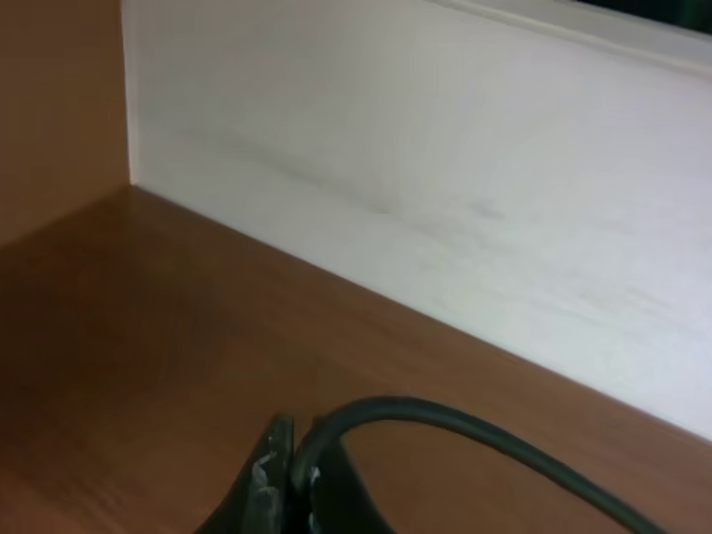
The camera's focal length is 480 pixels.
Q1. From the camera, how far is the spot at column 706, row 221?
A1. Approx. 19.8 inches.

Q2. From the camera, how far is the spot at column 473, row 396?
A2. Approx. 22.4 inches.

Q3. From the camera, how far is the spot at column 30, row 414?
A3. Approx. 15.9 inches.

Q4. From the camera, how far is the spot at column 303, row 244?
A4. Approx. 27.1 inches.

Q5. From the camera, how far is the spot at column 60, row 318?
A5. Approx. 19.6 inches.

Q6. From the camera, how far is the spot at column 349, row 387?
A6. Approx. 20.9 inches.

